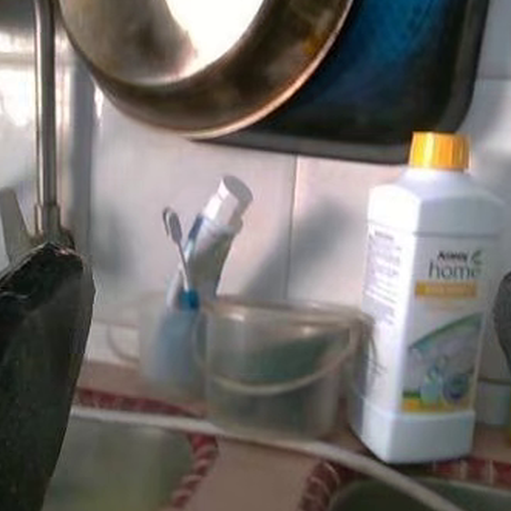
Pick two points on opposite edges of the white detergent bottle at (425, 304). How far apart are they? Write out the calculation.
True span ≈ 22.9 cm
Endpoints: (408, 462), (444, 132)
Span in the image = sqrt((444 - 408)^2 + (462 - 132)^2) = 332 px
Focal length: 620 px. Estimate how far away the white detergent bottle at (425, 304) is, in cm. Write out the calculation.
Depth = focal length * true span / span in the image = 620 * 22.9 / 332 = 42.8 cm
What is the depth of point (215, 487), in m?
0.390
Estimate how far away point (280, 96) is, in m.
0.455
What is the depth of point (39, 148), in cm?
54.6
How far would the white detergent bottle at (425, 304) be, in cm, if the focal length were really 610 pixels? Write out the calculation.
Depth = focal length * true span / span in the image = 610 * 22.9 / 332 = 42.1 cm
